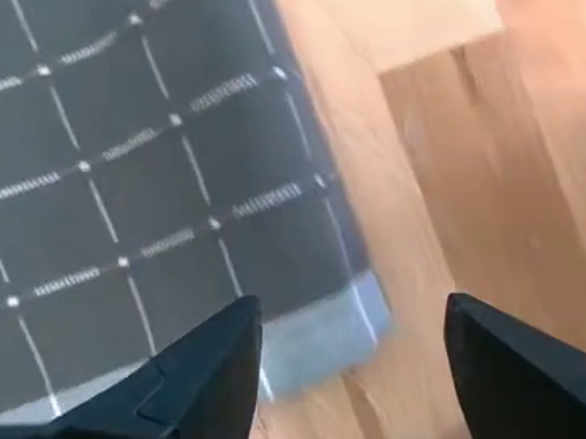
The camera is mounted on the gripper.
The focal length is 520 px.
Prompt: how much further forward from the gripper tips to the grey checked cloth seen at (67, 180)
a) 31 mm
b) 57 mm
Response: b

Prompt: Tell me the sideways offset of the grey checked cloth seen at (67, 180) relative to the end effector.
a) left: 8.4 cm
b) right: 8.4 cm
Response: a

